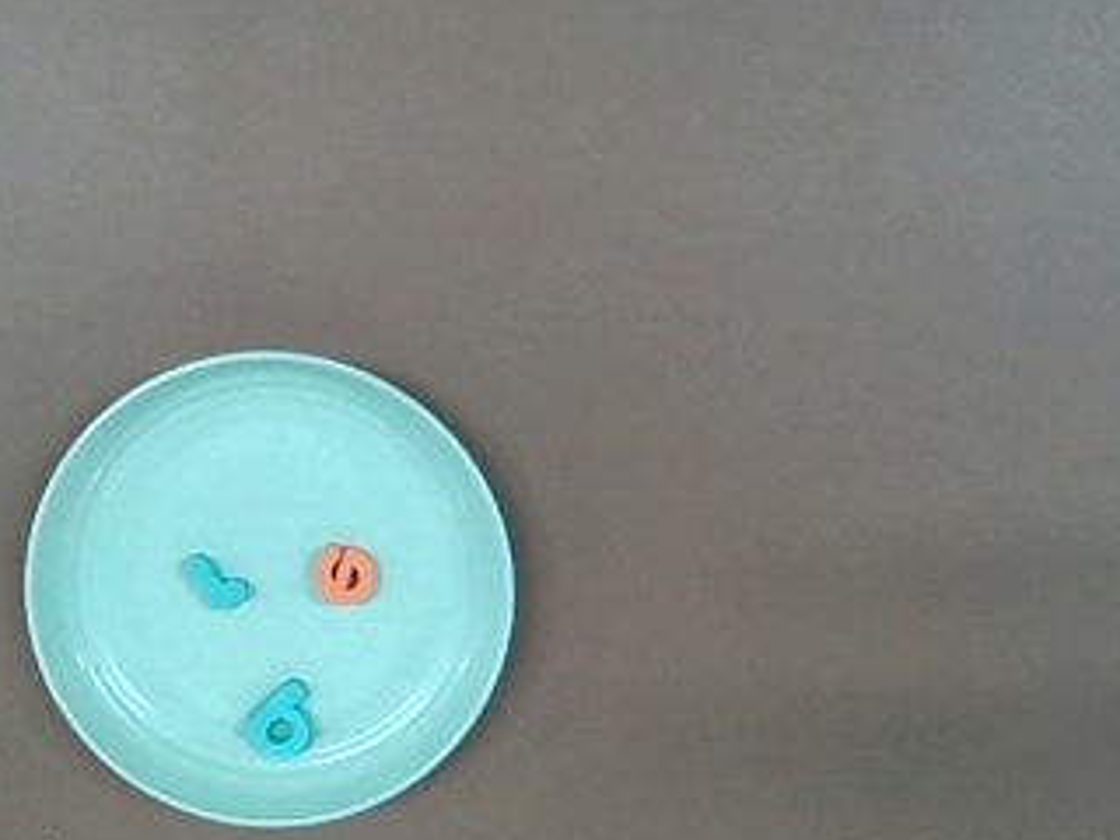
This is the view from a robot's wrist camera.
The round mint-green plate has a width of 19.8 centimeters.
